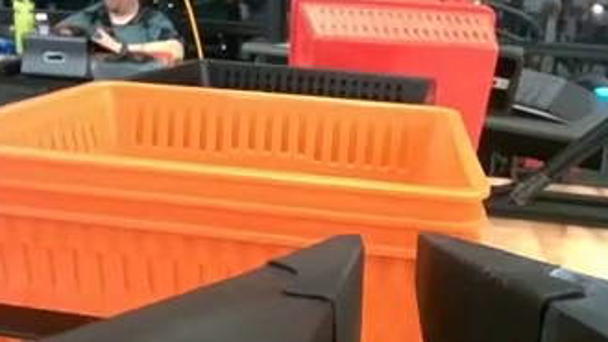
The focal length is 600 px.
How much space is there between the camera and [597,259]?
65.5 cm

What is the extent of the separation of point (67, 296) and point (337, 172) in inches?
4.74

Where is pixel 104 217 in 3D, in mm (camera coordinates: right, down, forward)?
(-53, 12, 162)

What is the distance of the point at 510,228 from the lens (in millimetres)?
742

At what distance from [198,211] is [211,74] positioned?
0.833 feet

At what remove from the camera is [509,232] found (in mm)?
725

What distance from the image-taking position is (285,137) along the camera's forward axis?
0.854 feet

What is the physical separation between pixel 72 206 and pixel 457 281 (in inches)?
4.45

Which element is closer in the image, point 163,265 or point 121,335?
point 121,335

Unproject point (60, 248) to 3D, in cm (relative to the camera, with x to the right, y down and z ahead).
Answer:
(-6.8, 2.1, 17.0)

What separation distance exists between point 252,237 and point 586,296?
0.101 m

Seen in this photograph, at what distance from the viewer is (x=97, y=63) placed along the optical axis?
5.827 ft

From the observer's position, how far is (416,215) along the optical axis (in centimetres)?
14.9

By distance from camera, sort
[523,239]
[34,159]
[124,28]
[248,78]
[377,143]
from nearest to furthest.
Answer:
[34,159]
[377,143]
[248,78]
[523,239]
[124,28]

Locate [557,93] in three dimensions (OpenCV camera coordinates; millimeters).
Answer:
(574, -176, 1321)

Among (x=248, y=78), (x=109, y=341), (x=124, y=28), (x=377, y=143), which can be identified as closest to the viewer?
(x=109, y=341)

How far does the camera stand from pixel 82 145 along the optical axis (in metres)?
0.243

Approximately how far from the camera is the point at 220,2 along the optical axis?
2819 mm

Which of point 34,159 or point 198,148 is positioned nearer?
point 34,159

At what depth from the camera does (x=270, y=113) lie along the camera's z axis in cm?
25.9

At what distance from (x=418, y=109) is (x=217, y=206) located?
118 mm

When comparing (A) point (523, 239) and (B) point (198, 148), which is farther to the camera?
(A) point (523, 239)
